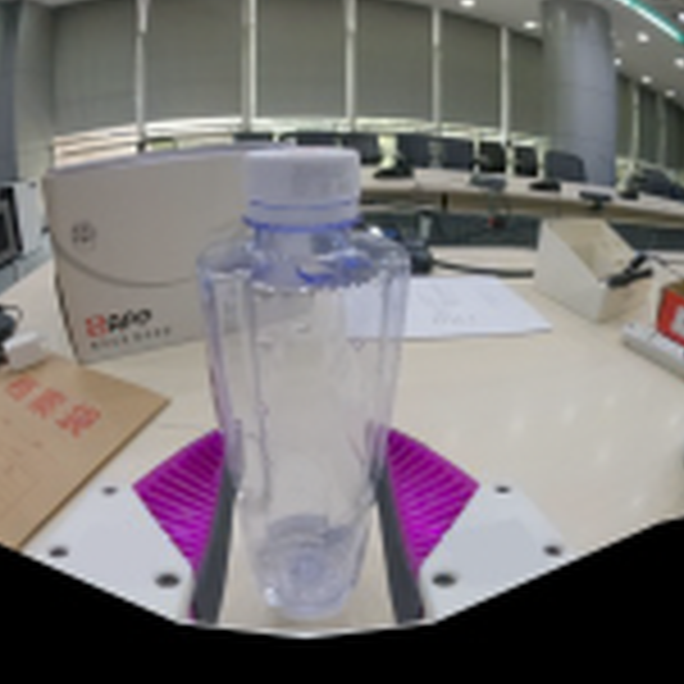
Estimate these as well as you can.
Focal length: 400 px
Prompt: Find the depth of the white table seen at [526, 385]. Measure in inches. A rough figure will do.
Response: approximately 16 in

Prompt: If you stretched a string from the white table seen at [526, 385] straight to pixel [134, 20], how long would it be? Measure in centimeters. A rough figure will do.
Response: approximately 549 cm

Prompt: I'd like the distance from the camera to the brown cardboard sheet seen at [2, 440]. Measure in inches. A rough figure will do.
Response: approximately 10 in

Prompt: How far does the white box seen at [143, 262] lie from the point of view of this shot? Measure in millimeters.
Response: approximately 381 mm

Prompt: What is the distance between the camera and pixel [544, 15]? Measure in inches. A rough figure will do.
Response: approximately 123 in

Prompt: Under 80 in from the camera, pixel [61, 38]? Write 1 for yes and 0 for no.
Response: 0

